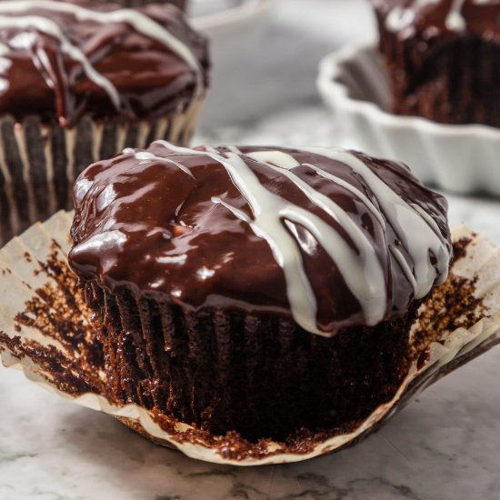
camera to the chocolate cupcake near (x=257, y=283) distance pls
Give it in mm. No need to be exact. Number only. 270
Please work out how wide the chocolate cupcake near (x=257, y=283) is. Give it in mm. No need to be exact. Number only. 70
